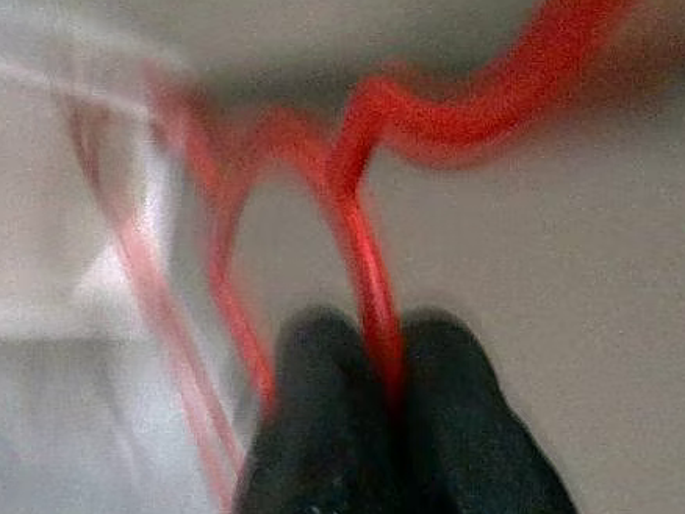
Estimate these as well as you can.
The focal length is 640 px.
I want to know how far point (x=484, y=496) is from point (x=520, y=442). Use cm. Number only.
1.1
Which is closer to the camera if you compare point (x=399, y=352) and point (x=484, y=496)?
point (x=484, y=496)
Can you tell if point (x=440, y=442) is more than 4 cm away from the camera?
Yes
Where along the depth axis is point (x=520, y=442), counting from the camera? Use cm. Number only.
6.8
